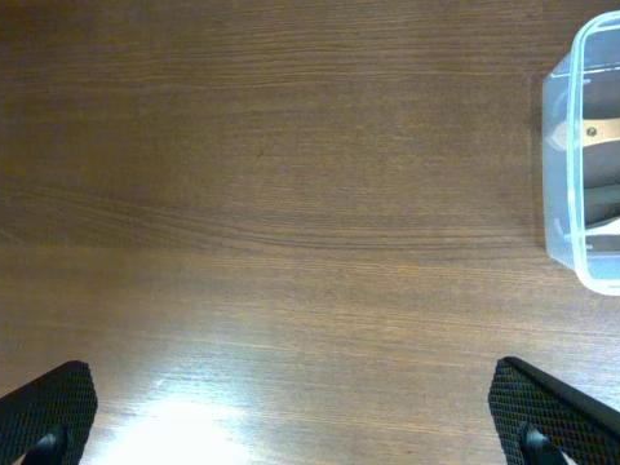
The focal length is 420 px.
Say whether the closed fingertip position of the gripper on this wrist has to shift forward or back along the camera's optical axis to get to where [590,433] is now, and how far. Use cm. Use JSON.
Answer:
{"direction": "back", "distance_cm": 2.9}

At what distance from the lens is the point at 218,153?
0.443m

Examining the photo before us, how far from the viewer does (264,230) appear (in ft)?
1.436

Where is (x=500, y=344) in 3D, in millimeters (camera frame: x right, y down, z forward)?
(178, 105, 397)

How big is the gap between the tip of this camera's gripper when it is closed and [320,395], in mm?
368

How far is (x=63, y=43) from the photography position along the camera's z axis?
1.555 ft

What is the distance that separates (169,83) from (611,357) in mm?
507

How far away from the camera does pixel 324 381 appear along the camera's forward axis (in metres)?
0.435

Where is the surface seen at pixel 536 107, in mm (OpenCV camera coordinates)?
(201, -111, 378)

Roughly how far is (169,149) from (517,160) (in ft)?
1.145

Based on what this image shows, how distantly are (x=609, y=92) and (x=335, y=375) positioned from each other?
0.359 m

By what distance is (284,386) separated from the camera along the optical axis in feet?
1.458

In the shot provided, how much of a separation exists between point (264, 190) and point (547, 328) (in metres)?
0.299

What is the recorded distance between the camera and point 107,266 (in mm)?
481

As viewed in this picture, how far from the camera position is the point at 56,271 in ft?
1.629

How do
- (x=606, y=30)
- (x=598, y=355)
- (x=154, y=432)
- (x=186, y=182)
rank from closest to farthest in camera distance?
(x=606, y=30), (x=598, y=355), (x=186, y=182), (x=154, y=432)

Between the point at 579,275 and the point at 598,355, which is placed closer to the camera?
the point at 579,275

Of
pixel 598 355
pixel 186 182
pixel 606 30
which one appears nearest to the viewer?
pixel 606 30

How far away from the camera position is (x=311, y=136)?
0.421 metres

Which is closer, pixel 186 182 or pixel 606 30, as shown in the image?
pixel 606 30

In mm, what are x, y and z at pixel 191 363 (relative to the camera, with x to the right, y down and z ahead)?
(-133, 147, 466)

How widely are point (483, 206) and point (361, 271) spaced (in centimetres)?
13.0

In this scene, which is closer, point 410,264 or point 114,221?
point 410,264

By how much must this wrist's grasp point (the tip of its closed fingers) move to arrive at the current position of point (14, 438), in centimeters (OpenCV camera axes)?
(-4.5, 0.0, -2.7)

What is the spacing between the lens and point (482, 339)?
0.400 m

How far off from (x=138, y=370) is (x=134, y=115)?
0.292 m

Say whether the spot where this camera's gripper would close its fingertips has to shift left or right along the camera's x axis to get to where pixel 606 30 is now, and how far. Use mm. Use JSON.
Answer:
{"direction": "right", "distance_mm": 200}
